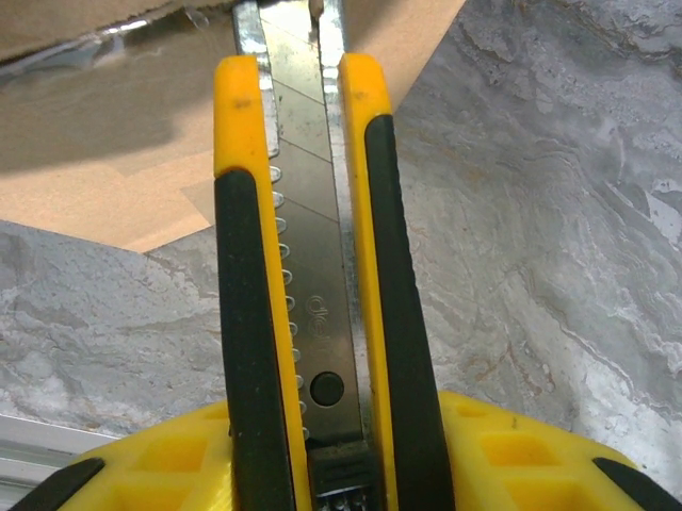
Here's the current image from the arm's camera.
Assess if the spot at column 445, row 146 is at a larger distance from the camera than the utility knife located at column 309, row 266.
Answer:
yes
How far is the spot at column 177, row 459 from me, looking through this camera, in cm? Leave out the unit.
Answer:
7.0
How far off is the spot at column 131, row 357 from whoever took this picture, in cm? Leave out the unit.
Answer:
21.6
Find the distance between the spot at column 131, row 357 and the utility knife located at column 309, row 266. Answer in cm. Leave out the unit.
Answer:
18.0
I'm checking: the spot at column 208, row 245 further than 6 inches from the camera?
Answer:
yes
